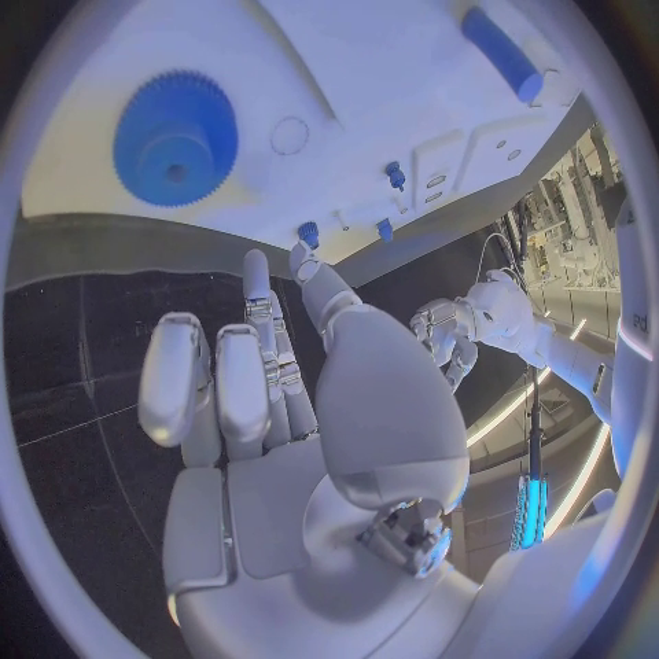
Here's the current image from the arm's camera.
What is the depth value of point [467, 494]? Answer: ~176.3 cm
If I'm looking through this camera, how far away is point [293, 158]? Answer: ~10.2 cm
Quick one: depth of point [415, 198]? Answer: ~19.6 cm
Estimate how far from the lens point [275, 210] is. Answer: ~14.7 cm
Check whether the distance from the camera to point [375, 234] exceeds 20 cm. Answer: yes
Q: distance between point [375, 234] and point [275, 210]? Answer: ~19.1 cm
